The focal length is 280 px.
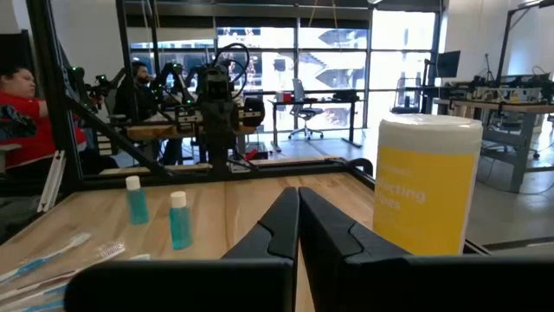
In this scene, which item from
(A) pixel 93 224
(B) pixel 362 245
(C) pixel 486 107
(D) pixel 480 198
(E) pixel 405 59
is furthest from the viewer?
(E) pixel 405 59

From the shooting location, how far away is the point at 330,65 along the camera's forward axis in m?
4.70

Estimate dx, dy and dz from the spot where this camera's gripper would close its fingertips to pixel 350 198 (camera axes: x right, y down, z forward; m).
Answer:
(0.155, 0.083, 0.518)

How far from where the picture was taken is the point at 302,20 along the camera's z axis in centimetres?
445.4

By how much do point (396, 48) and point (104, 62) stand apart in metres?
4.45

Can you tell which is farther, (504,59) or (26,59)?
(504,59)

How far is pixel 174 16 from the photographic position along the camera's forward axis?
3.92 m

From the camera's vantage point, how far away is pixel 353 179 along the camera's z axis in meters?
0.74

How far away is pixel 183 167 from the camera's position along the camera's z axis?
811 mm

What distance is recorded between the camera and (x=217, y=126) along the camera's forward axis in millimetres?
561

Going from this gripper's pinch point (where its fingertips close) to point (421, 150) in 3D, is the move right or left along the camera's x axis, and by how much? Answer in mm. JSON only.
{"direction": "right", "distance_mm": 137}

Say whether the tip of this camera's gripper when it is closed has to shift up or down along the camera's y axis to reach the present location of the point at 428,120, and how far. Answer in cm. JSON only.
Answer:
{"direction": "up", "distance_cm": 5.4}

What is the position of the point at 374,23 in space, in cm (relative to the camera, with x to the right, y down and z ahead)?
(163.8, -214.3, 464.4)

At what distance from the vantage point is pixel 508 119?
9.776 feet

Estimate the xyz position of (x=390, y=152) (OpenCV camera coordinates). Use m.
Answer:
(0.126, -0.001, 0.308)

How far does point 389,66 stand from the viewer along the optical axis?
4.82 metres

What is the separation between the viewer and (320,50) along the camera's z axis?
4.61 metres

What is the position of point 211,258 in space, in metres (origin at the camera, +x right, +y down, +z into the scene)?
(-0.096, 0.158, 0.422)

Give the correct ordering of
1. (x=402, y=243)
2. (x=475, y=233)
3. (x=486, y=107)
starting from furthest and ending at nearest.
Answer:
1. (x=486, y=107)
2. (x=475, y=233)
3. (x=402, y=243)

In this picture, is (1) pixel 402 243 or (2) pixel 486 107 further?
(2) pixel 486 107

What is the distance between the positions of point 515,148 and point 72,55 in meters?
5.04

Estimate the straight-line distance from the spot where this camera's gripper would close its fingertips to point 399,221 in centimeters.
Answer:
24.9

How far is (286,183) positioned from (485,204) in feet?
7.93

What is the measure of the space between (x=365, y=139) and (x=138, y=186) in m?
4.25

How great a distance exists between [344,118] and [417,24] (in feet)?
6.66

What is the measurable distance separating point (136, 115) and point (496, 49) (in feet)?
15.52

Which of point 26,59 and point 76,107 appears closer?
point 76,107
